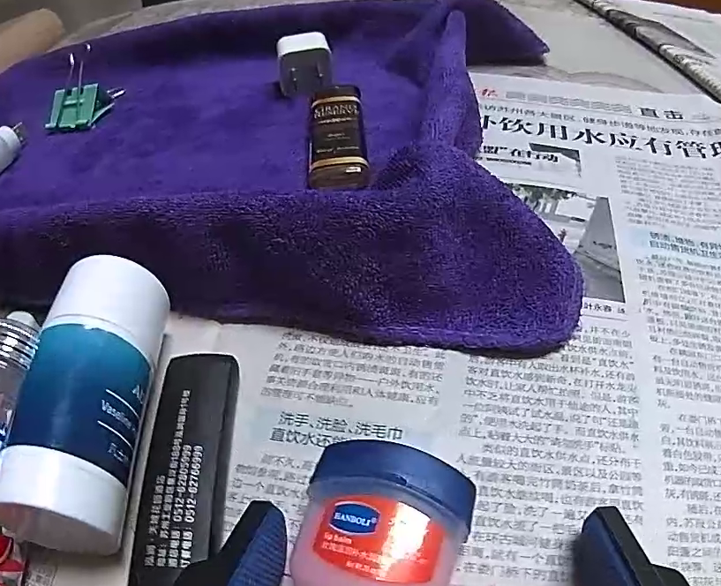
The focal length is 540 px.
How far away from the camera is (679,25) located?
1.260 ft

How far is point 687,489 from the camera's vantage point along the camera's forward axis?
11.3 centimetres

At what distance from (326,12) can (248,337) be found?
22.3cm

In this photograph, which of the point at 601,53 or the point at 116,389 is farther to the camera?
the point at 601,53

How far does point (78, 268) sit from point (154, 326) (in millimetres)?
30

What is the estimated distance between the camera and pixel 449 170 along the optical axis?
0.481 feet

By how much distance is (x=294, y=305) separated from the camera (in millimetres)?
158

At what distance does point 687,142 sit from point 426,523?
0.749ft

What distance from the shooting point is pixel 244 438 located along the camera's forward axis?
5.45 inches

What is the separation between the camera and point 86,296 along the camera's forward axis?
0.438 ft

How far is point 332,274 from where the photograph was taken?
149 millimetres

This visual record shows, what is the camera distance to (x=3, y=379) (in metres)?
0.13

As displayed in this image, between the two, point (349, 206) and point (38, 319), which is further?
point (38, 319)

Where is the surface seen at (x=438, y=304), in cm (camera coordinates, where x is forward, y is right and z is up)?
(15.3, 2.2, -0.3)

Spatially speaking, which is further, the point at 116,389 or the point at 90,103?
the point at 90,103

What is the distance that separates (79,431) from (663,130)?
27.3cm

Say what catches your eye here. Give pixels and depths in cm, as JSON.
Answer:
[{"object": "black tube", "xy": [186, 470], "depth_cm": 12.1}]

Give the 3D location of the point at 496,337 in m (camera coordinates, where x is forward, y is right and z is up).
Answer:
(0.151, 0.038, -0.012)
